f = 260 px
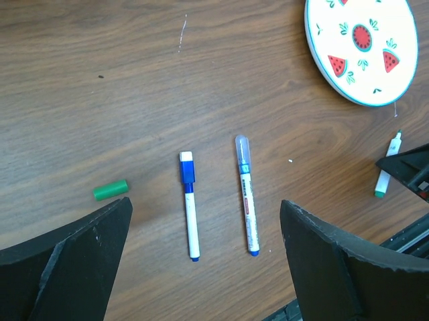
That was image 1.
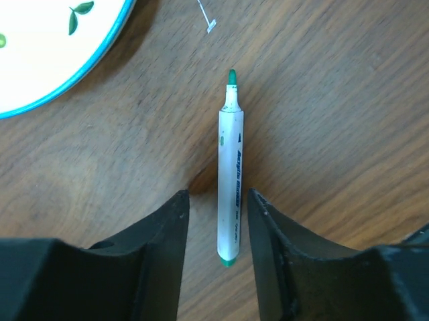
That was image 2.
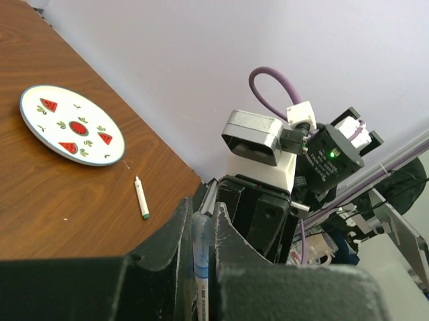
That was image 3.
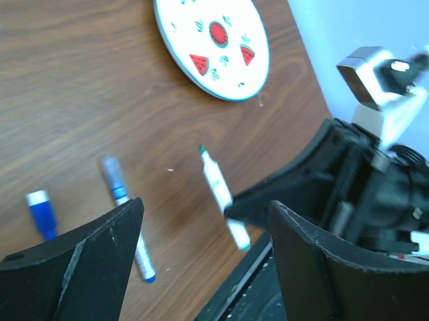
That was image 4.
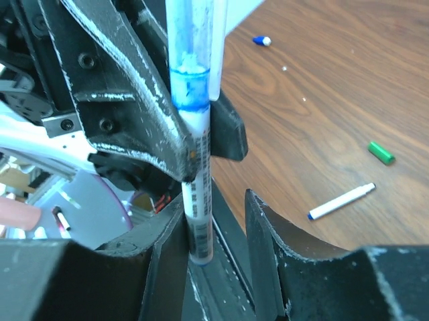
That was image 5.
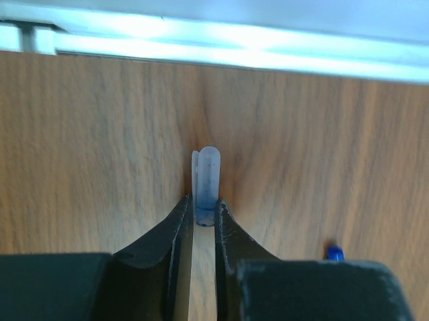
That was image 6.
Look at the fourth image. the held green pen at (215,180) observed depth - 23.6 cm
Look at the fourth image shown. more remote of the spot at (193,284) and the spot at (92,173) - the spot at (193,284)
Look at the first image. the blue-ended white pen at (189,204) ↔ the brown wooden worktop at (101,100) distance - 13.3 cm
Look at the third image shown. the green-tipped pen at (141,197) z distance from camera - 53.6 cm
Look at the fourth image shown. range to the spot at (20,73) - 22.2 cm
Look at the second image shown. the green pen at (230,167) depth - 13.8 cm
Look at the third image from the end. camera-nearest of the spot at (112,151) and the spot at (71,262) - the spot at (71,262)
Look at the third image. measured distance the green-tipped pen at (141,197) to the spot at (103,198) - 8.1 cm
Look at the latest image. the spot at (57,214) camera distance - 14.8 cm
